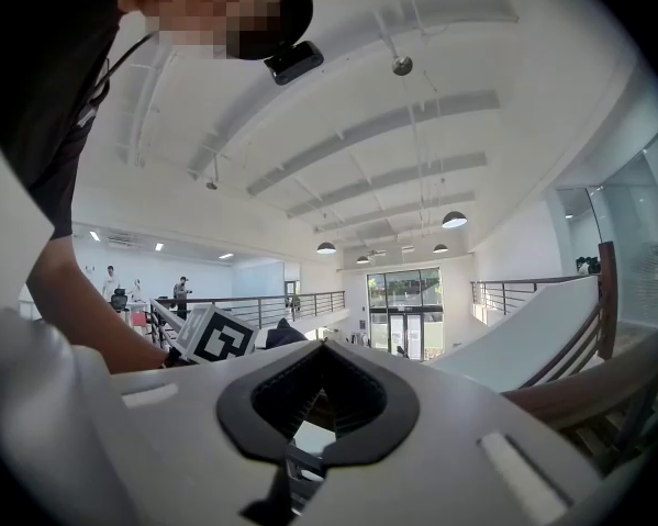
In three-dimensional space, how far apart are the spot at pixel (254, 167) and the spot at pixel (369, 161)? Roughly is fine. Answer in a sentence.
Between the spot at pixel (254, 167) and the spot at pixel (369, 161), the distance is 6 feet.
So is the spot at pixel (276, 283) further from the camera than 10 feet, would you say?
Yes.
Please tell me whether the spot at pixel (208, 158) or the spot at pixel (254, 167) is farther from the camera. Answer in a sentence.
Between the spot at pixel (208, 158) and the spot at pixel (254, 167), the one lying at greater depth is the spot at pixel (254, 167).
